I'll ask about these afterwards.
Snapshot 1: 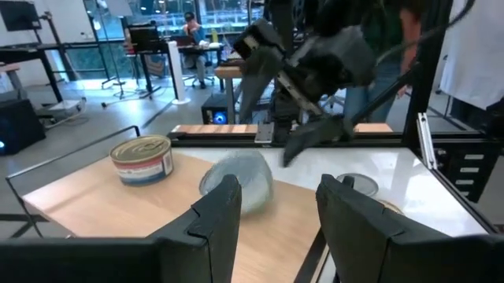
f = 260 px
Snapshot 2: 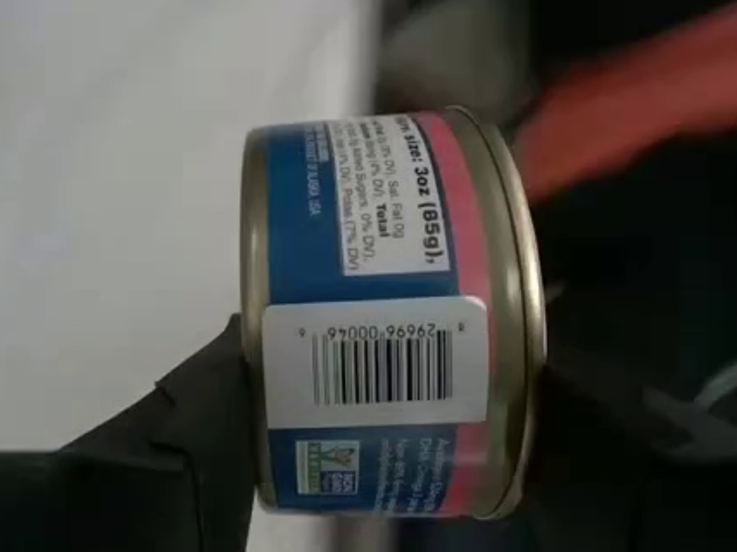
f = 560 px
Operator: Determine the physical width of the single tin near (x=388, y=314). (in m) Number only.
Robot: 0.045
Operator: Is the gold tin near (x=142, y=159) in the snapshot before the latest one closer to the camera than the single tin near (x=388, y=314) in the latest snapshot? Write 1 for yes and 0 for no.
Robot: 0
